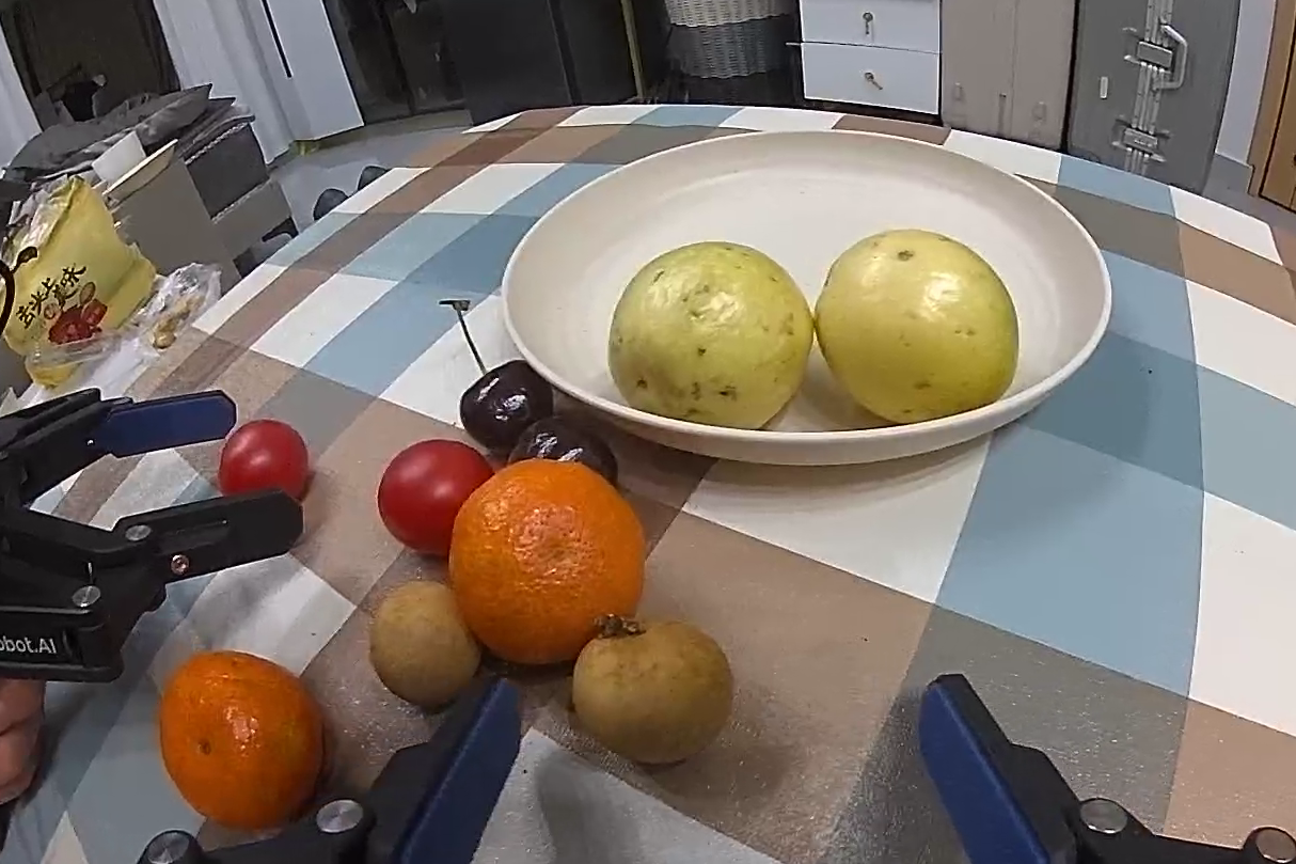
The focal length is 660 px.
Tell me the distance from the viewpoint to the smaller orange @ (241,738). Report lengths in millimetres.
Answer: 117 mm
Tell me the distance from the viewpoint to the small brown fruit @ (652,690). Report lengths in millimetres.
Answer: 126 mm
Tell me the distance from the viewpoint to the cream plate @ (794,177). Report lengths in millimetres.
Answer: 293 mm
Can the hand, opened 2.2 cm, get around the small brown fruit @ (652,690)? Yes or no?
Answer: no
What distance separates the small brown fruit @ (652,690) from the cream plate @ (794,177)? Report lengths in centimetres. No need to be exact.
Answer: 27 cm
